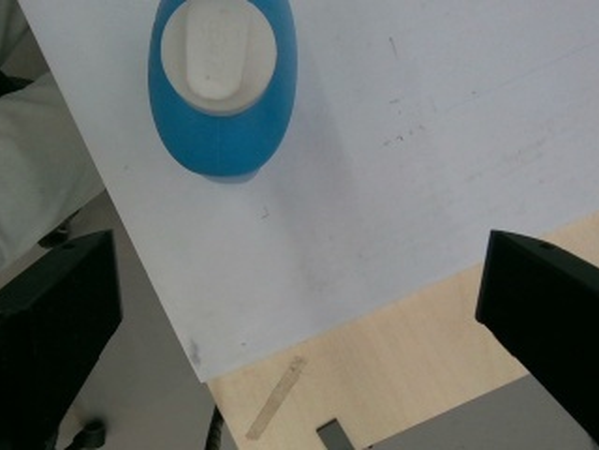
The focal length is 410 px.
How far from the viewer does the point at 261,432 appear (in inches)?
13.81

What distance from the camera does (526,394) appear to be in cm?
44.7

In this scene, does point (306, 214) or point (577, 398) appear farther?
point (306, 214)

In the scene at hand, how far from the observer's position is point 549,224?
0.35 metres

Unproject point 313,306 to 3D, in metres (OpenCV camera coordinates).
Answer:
(0.010, 0.065, 0.326)

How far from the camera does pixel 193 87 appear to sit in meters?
0.11

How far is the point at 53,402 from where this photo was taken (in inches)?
2.71

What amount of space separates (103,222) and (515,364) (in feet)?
2.85

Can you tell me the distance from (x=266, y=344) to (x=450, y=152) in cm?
20.8

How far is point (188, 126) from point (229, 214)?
0.17 meters

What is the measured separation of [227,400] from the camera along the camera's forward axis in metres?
0.34

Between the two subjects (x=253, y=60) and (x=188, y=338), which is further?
(x=188, y=338)

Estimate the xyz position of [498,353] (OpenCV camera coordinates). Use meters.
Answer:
(0.175, 0.113, 0.376)

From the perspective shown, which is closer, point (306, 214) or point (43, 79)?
point (306, 214)

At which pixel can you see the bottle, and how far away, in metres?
(223, 85), 0.106 metres

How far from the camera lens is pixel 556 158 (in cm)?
34.0

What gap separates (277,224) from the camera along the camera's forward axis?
0.31m

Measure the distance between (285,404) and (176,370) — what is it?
2.501 ft
